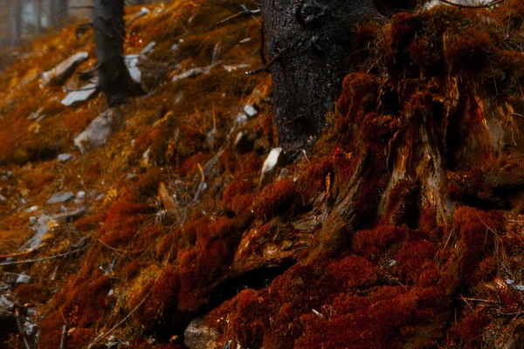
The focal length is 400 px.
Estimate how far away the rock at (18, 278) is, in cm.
470.3
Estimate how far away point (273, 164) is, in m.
4.055
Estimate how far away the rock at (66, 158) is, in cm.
674.2
